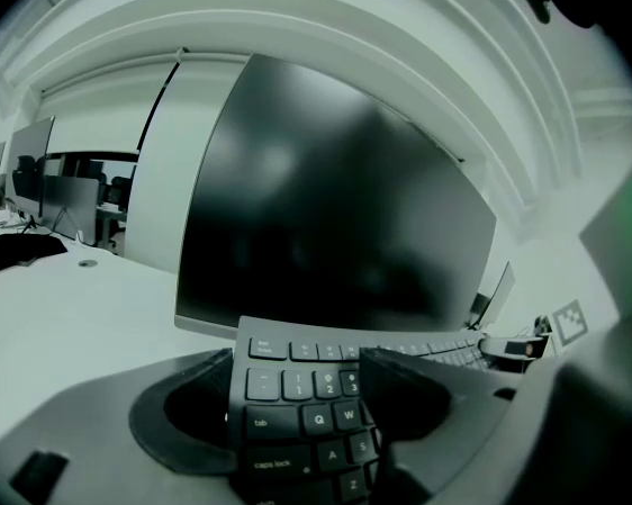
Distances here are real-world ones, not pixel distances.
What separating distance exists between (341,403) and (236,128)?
9.06 inches

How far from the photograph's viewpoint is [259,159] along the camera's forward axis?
0.15 meters

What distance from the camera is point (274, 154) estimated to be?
151 mm

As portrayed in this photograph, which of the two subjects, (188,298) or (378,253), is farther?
(378,253)

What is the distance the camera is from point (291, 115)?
0.15 metres

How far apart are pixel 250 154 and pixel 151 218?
0.54m

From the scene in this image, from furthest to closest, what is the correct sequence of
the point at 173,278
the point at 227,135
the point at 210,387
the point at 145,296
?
1. the point at 173,278
2. the point at 145,296
3. the point at 227,135
4. the point at 210,387

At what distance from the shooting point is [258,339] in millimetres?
87

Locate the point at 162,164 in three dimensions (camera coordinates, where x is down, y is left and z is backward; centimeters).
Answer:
(-27.8, 45.4, -37.0)

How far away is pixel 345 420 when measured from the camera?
0.06 m

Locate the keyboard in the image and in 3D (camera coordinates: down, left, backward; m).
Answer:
(289,384), at (0.067, 0.013, -0.072)

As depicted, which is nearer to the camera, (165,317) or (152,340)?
(152,340)

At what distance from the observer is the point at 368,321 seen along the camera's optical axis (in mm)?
219

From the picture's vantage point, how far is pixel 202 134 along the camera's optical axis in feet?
1.26

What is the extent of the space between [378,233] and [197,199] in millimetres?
198

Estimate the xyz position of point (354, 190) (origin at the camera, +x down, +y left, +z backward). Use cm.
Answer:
(-6.8, -4.3, -18.2)

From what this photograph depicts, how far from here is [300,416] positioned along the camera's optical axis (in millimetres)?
60

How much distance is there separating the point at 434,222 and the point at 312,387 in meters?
0.26
